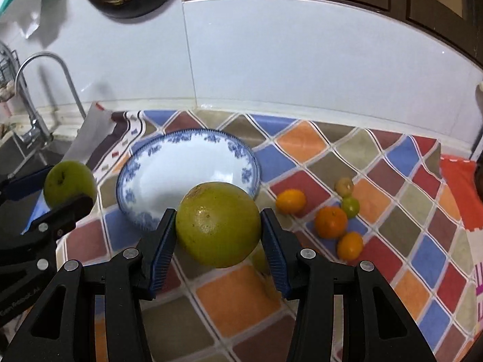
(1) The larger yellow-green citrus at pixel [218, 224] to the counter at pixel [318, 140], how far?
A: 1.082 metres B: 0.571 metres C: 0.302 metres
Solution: C
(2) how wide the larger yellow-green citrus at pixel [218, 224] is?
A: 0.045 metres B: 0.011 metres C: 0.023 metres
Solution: A
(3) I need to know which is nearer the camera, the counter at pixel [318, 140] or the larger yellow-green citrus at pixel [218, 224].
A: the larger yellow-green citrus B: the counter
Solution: A
